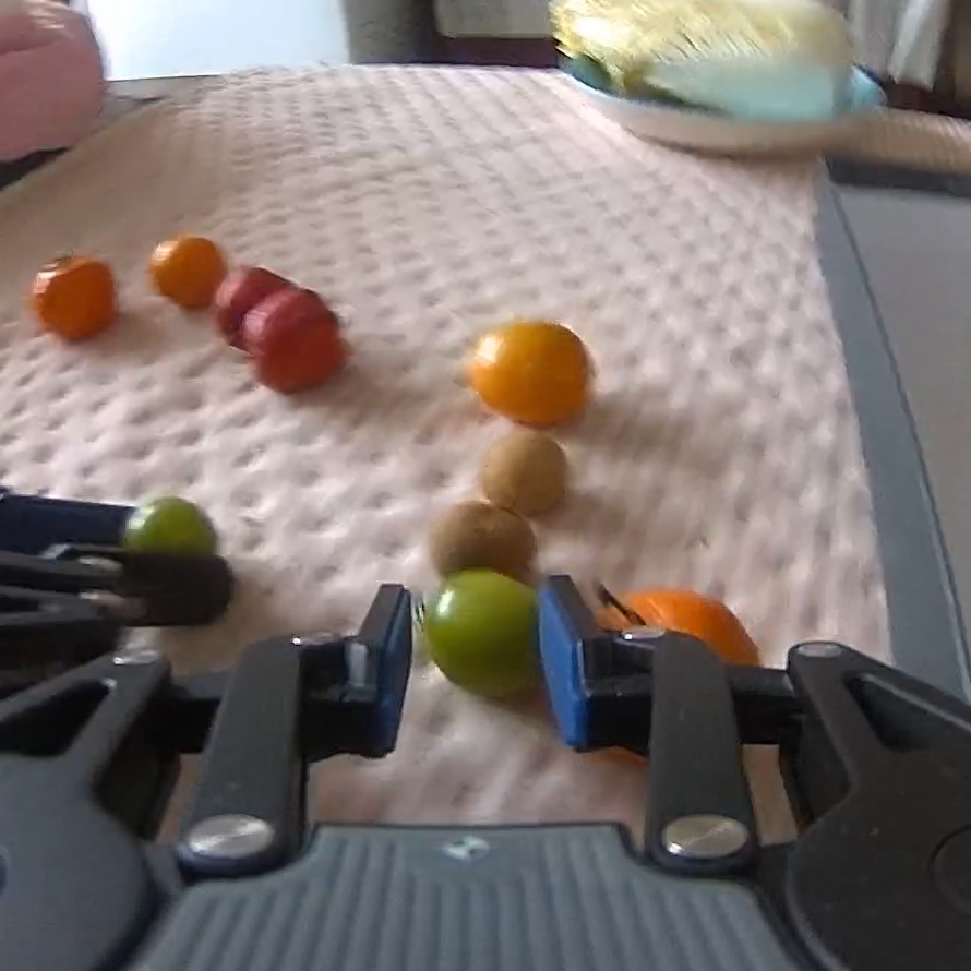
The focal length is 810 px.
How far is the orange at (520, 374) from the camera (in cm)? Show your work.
Real span ≈ 3.8 cm
Edge pixels: (468, 374), (590, 374)
Apparent span = 590 - 468 = 122 px
Depth = focal length × real span / apparent span = 810 × 3.8 / 122 = 25.2 cm
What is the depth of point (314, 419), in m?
0.265
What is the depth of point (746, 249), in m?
0.336
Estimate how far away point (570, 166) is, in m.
0.419
